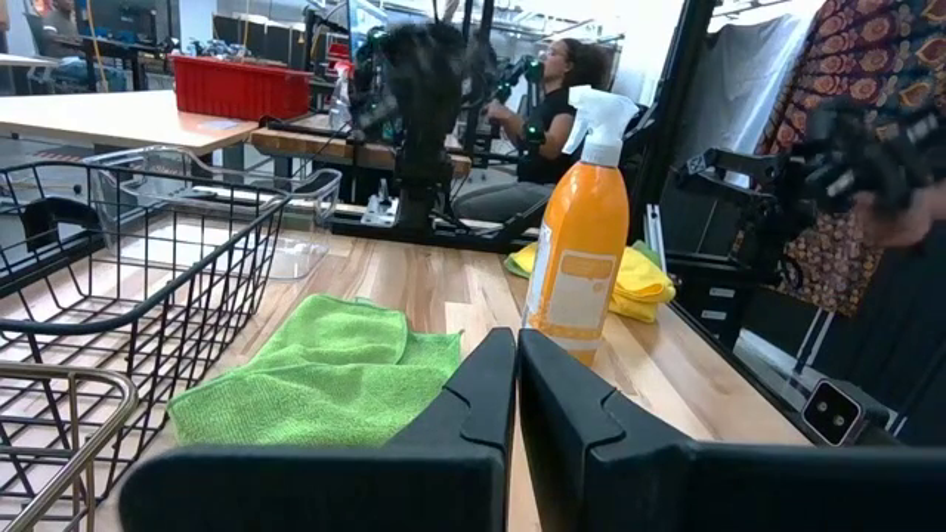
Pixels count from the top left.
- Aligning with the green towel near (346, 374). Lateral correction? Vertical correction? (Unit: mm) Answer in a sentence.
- The alignment correction needed for the green towel near (346, 374) in the end effector's frame is 111 mm left and 146 mm down.
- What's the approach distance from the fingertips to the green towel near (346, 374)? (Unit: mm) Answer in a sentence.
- The remaining forward travel before the fingers are even with the green towel near (346, 374) is 222 mm.
